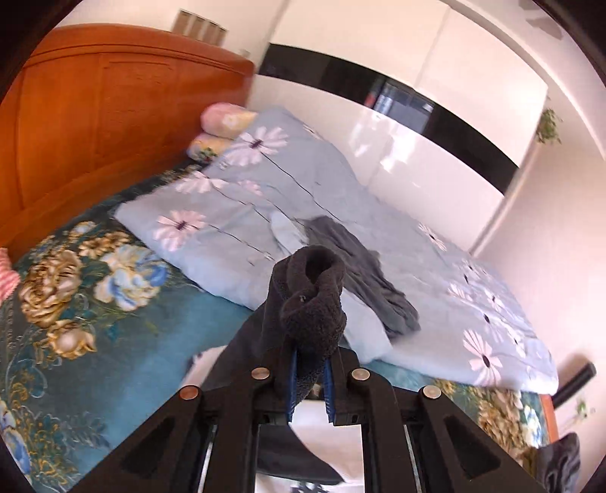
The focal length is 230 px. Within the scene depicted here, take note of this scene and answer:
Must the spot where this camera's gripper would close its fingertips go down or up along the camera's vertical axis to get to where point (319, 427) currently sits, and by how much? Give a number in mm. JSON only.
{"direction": "down", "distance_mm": 240}

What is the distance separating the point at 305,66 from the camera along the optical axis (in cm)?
119.6

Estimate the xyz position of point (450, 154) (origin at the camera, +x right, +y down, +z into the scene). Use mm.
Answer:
(1019, -786, 1283)

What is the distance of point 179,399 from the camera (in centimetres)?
5.7

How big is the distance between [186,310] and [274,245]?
0.903ft

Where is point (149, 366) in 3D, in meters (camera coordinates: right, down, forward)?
(-0.265, 0.169, 0.298)

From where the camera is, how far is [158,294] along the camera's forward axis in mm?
411

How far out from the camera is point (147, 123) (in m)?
0.577

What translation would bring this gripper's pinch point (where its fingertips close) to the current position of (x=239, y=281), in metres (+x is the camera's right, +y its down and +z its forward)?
(-0.135, -0.003, 0.326)

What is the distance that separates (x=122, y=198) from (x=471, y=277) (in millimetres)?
1572

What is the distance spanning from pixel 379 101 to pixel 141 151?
1.442 meters

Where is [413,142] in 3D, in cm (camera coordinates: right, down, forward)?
(73.6, -85.0, 131.8)

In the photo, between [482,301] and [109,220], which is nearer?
[109,220]

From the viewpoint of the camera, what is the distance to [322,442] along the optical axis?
302mm

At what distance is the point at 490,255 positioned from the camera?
2304 mm

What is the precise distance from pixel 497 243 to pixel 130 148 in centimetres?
348.8

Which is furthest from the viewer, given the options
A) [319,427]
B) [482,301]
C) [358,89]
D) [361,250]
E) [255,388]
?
[358,89]

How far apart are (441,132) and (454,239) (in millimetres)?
832

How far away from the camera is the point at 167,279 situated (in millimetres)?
449

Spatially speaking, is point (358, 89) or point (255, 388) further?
point (358, 89)

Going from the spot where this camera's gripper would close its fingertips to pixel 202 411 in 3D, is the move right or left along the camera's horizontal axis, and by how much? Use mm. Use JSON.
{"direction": "left", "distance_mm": 33}

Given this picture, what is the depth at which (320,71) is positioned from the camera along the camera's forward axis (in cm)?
119.8

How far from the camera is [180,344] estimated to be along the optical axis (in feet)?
1.164

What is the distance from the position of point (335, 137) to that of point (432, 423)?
169.0cm

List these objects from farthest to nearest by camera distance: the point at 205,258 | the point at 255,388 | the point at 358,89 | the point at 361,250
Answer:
the point at 358,89 > the point at 361,250 > the point at 205,258 > the point at 255,388

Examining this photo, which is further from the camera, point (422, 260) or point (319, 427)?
point (422, 260)

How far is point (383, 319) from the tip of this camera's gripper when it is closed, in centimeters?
37.4
